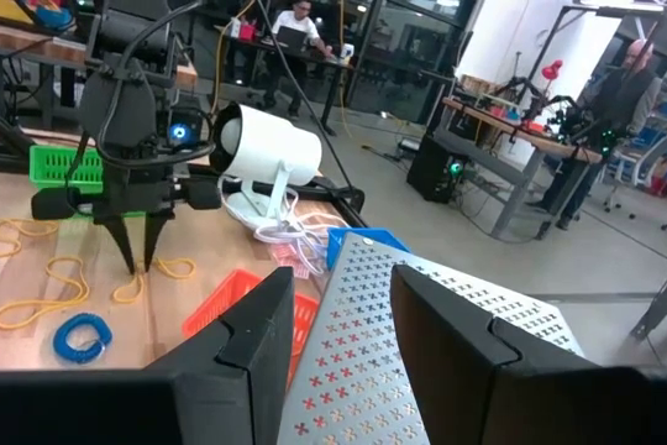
Compared with the fingertips, the orange bin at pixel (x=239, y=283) sits off to the side by 0.090 meters left.
In the camera picture, the vertical way to aim at the grey perforated metal rack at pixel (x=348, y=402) is down.
Depth-wise, along the approach, the grey perforated metal rack lies in front of the fingers by 0.086 meters.
